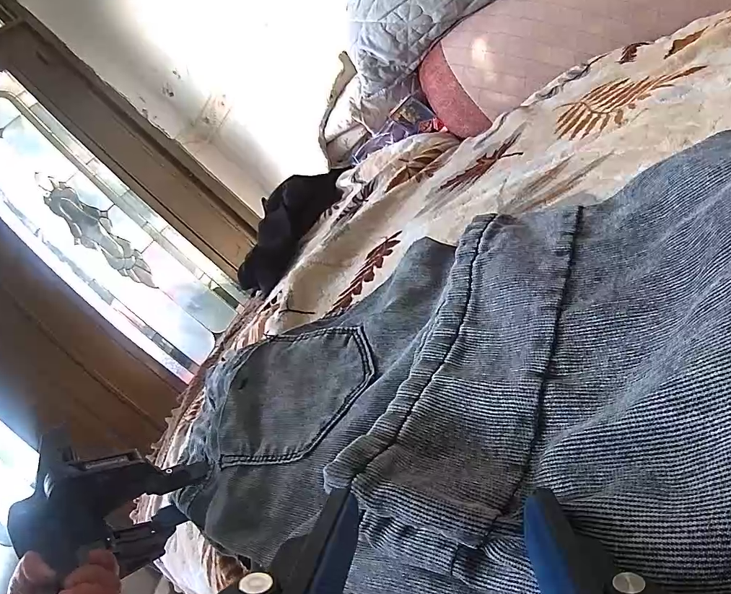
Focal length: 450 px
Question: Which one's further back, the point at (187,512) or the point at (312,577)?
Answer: point at (187,512)

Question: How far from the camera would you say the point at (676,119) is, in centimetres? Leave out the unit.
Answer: 24

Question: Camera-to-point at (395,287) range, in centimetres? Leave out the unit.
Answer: 30

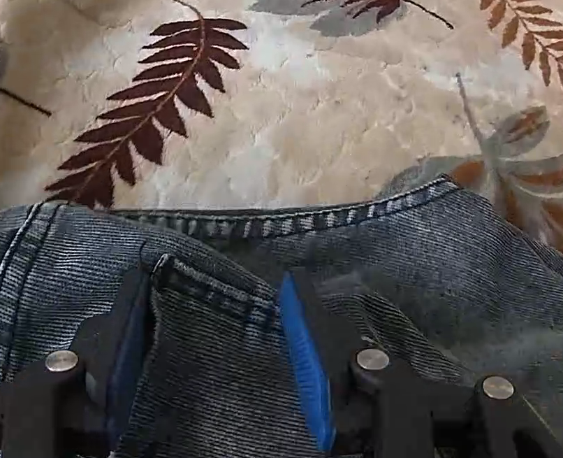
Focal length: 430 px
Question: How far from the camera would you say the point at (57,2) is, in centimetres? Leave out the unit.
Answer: 21

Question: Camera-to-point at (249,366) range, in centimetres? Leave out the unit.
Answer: 12

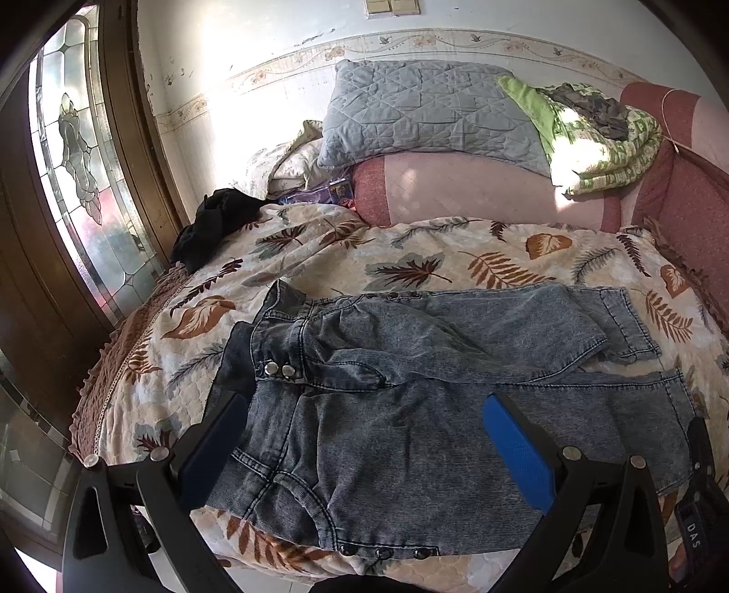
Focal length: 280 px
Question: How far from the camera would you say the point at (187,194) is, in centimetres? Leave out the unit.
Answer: 103

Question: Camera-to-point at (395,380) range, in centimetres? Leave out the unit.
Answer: 30

